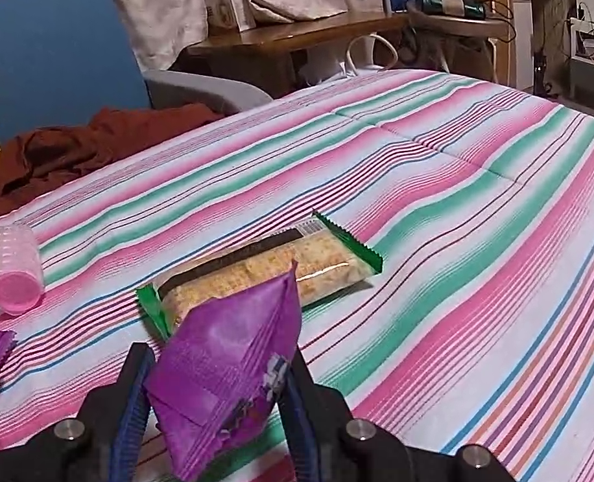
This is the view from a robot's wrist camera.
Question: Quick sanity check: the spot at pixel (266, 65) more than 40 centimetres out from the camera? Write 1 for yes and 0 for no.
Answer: 1

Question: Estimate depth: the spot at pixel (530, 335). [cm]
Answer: 15.8 centimetres

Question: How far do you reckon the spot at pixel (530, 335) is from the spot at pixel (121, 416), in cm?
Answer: 16.9 centimetres

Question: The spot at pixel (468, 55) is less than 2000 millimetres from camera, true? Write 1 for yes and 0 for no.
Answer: 1

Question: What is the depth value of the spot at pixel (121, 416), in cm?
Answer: 7.6 centimetres

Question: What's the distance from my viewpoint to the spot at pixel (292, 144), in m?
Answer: 0.353 metres

